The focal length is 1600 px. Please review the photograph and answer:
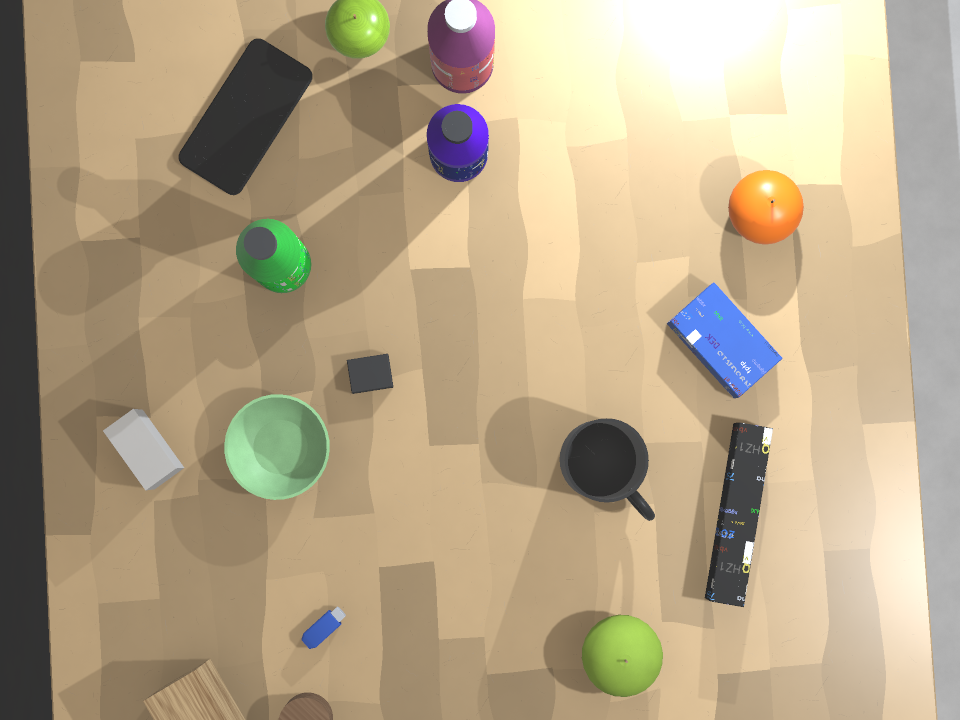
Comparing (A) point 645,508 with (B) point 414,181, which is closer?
(A) point 645,508

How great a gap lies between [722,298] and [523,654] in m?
0.42

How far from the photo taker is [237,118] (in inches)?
66.26

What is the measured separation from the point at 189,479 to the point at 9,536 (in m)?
0.48

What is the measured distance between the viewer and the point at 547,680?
165.9cm

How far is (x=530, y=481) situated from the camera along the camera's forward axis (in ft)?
5.48

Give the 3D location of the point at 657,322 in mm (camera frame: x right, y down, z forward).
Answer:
(186, -39, 1680)

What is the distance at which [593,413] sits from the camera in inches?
65.93

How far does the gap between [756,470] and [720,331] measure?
0.15 metres

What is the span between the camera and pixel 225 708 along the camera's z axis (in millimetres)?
1602

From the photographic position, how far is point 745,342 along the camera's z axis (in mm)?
1644

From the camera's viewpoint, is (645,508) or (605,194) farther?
(605,194)

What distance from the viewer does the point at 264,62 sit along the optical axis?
1.69 meters

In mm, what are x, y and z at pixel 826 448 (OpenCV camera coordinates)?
(361, 92, 1673)

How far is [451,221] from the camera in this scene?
5.530 feet

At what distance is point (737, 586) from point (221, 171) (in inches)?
26.92
